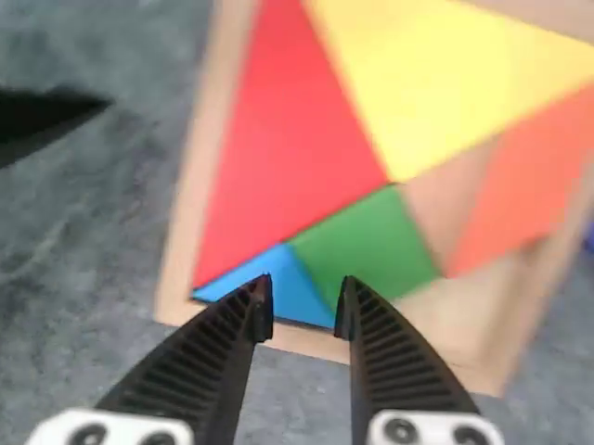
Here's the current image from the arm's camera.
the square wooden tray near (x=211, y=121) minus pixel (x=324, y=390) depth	-3.5 centimetres.
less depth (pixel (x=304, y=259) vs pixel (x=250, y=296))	Pixel (x=250, y=296).
